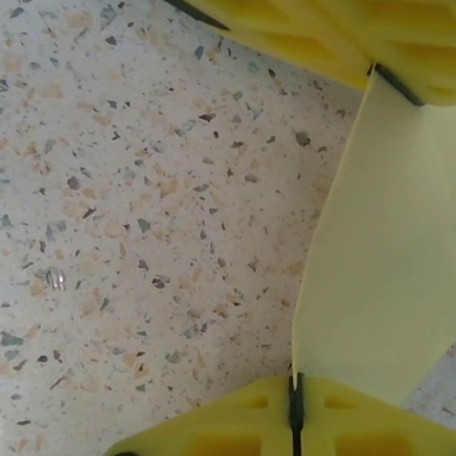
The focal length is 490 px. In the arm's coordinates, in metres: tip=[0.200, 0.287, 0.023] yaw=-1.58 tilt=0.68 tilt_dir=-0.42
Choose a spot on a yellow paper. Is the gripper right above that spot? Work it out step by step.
Yellow paper: pixel (445, 197)
Where the gripper would land: (276, 389)
Offset right in the picture ≈ 0.035 m
Offset up in the picture ≈ 0.041 m
Picture right, in the arm's axes = (cos(yaw), sin(yaw)) = (cos(-1.58), sin(-1.58)) = (-0.009, -1.000)
Picture up, in the arm's axes = (-sin(yaw), cos(yaw)) = (1.000, -0.009)
Move = offset right × picture right + offset up × picture up = 0.035 × (-0.009, -1.000) + 0.041 × (1.000, -0.009) = (0.041, -0.035) m
New position = tip + move = (0.200, 0.287) + (0.041, -0.035) = (0.241, 0.252) m
Length of the move = √(0.041² + (-0.035)²) = 0.054 m
Lined up (within 0.02 m)? 0.054 ≥ 0.02, so no
